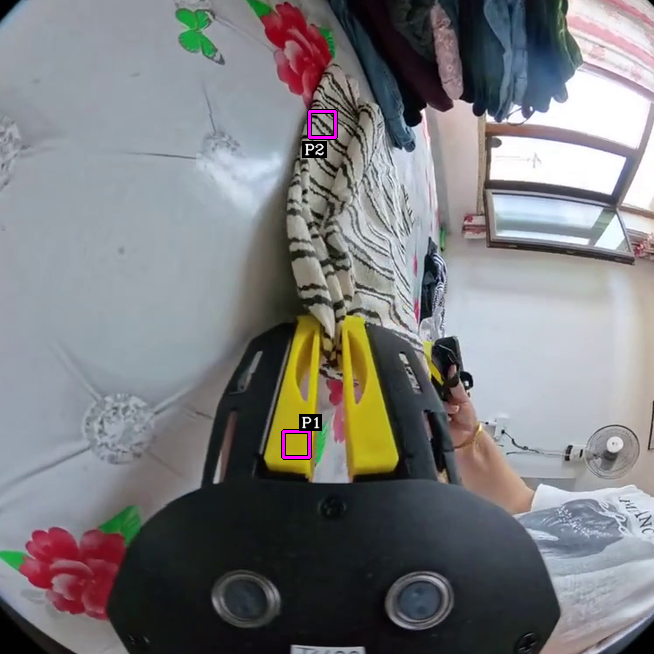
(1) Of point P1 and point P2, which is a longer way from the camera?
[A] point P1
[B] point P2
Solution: B
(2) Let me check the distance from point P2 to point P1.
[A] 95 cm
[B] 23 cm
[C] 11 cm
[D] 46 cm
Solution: B
